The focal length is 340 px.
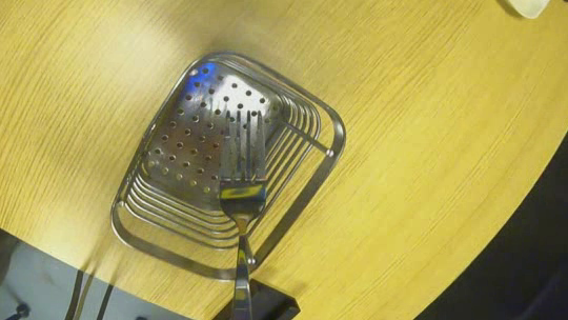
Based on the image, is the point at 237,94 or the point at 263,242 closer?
the point at 237,94

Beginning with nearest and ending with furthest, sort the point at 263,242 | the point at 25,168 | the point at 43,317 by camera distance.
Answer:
the point at 25,168 → the point at 263,242 → the point at 43,317

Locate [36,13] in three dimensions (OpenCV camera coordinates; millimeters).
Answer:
(-168, -136, 181)

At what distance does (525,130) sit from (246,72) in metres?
0.304

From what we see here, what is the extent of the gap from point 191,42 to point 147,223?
15.9 centimetres

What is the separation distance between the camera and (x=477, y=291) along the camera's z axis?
423 mm

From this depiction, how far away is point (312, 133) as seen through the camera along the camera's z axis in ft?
0.852

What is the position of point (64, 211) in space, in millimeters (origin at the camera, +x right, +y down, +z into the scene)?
(-170, 39, 228)

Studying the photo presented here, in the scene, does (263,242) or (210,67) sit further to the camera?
(263,242)

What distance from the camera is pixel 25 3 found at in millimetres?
174

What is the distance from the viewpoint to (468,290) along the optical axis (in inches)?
16.49

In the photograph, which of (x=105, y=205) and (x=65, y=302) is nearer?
(x=105, y=205)

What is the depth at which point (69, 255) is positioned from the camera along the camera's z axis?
0.774ft

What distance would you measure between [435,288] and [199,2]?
405 millimetres

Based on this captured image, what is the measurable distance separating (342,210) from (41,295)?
3.845ft

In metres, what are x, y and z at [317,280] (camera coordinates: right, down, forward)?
(0.033, 0.129, 0.306)

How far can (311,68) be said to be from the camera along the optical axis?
0.808 feet

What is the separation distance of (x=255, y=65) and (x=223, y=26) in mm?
39

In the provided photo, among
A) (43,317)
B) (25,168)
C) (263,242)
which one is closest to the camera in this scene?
(25,168)

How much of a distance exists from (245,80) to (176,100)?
50 millimetres

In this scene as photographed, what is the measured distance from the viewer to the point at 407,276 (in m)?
0.336

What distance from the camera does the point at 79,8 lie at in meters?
0.191

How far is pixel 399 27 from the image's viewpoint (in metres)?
0.252
